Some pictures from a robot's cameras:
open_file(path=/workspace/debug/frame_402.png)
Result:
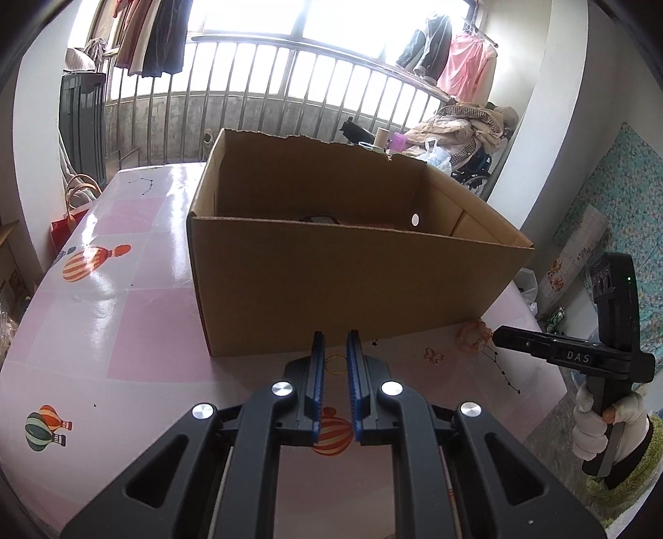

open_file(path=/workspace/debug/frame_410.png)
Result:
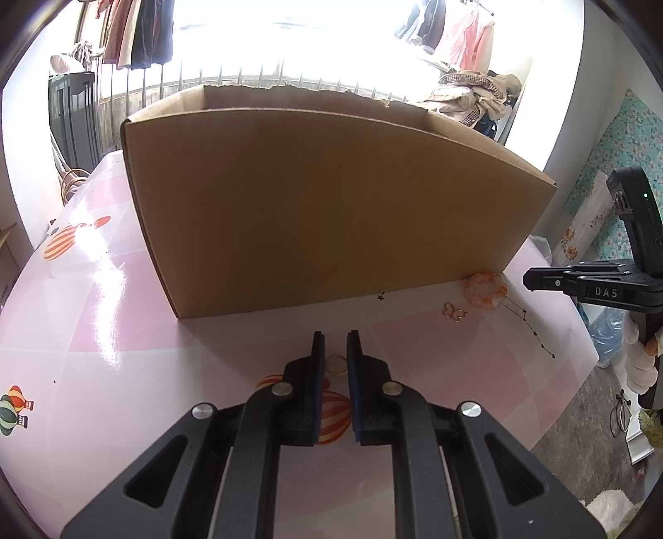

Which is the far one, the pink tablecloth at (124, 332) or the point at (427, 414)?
pink tablecloth at (124, 332)

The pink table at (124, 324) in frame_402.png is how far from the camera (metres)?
0.152

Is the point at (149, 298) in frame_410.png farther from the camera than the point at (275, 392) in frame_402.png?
Yes

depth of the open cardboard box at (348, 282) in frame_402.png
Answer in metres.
0.143

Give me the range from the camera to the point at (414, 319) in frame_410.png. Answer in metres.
0.160

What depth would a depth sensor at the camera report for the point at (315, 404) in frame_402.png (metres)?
0.075

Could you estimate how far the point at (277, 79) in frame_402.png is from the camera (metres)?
1.372

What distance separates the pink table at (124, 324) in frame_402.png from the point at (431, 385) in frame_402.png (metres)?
0.255

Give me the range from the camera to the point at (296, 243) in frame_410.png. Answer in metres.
0.115

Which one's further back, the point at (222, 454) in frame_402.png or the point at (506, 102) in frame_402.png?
point at (506, 102) in frame_402.png

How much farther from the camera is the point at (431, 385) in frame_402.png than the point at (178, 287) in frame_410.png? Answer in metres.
0.074

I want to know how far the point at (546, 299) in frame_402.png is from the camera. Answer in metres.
1.095

